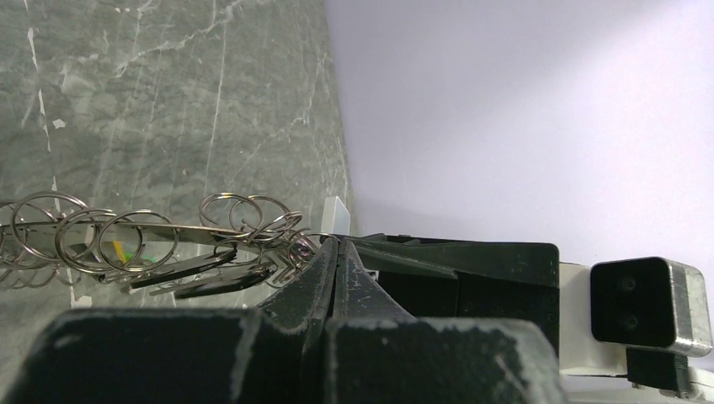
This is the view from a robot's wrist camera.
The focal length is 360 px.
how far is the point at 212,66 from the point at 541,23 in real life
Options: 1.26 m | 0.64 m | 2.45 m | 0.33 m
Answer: 0.64 m
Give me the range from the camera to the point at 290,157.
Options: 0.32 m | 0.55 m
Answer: 0.55 m
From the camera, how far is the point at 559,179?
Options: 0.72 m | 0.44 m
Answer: 0.72 m
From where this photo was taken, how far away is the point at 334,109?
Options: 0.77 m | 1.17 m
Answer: 0.77 m
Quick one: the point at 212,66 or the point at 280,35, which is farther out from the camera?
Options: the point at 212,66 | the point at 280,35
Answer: the point at 280,35
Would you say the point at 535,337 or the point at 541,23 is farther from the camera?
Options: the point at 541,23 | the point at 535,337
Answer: the point at 541,23
